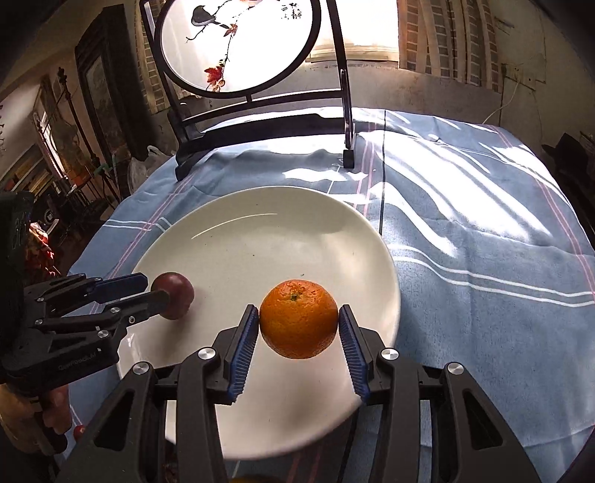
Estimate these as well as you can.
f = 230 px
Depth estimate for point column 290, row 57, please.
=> 27.3 centimeters
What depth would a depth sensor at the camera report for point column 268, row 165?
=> 37.1 centimeters
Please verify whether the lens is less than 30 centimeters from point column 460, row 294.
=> yes
